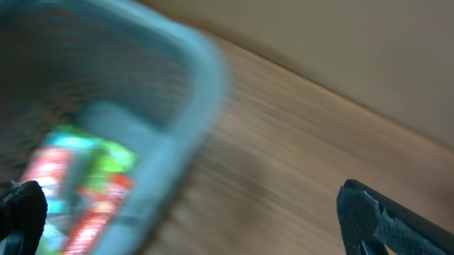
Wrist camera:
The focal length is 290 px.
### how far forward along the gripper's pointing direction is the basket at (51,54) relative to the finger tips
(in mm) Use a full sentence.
Depth-wise, along the approach, the basket at (51,54) lies in front of the fingers by 343 millimetres.

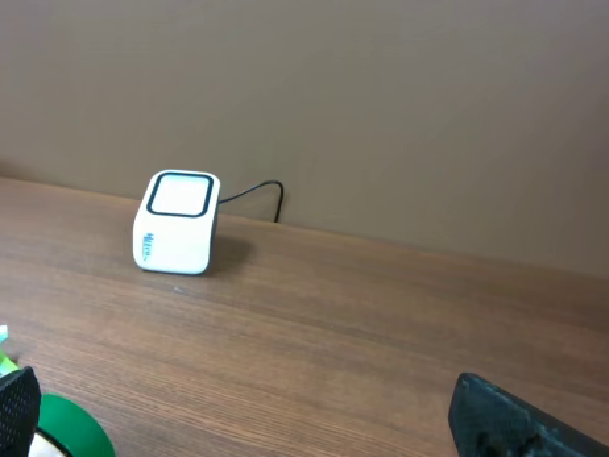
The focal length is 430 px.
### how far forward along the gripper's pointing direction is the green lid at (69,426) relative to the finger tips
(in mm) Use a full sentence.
Depth-wise, along the approach, the green lid at (69,426) lies in front of the fingers by 93 millimetres.

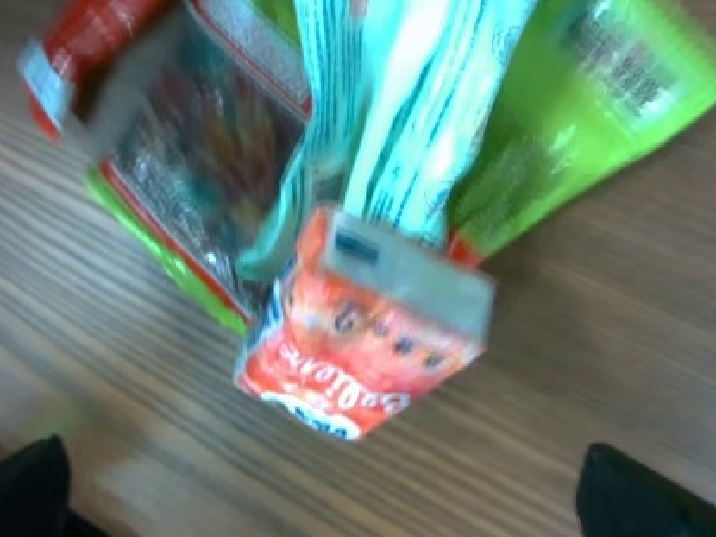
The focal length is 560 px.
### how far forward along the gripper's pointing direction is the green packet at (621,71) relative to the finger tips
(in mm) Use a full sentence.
Depth-wise, along the approach, the green packet at (621,71) lies in front of the fingers by 85 millimetres.

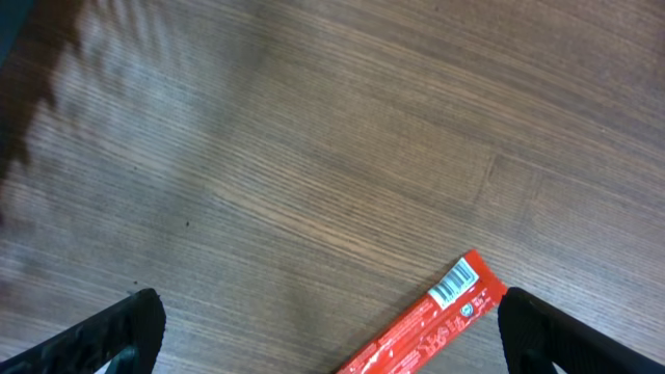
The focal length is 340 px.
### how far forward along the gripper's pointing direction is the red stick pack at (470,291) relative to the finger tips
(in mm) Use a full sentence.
Depth-wise, along the approach, the red stick pack at (470,291) lies in front of the fingers by 90 millimetres.

